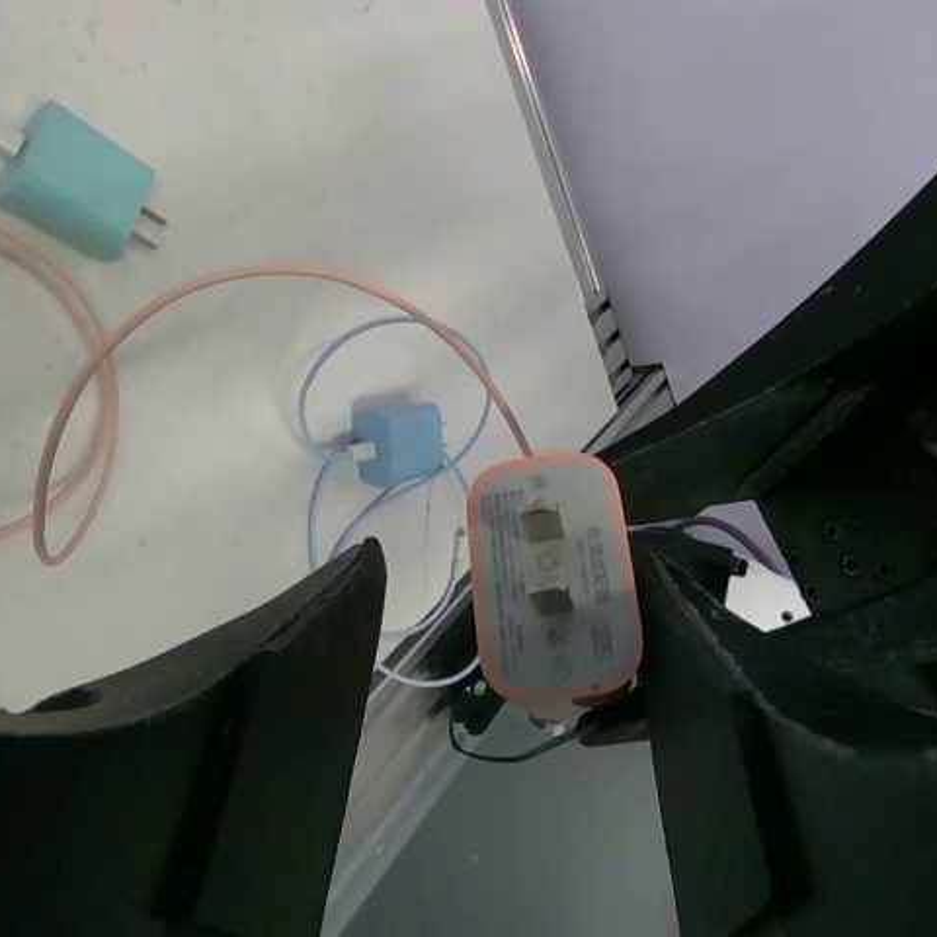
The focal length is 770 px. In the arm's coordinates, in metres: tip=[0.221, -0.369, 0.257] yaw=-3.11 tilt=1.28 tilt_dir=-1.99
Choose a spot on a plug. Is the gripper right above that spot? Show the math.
Plug: at (75, 184)
Spot straight below the gripper: (5, 572)
Offset right in the image ≈ -0.004 m
Offset up in the image ≈ 0.147 m
Image right, in the arm's axes = (cos(yaw), sin(yaw)) = (cos(-3.11), sin(-3.11)) = (-1.000, -0.032)
Image up, in the arm's axes = (-sin(yaw), cos(yaw)) = (0.032, -1.000)
Move = offset right · image right + offset up · image up = -0.004 · (-1.000, -0.032) + 0.147 · (0.032, -1.000) = (0.009, -0.147) m
Goal = tip + move = (0.221, -0.369) + (0.009, -0.147) = (0.230, -0.516) m
Length of the move = √(0.009² + (-0.147)²) = 0.147 m
Lined up (within 0.02 m)? 0.147 ≥ 0.02, so no
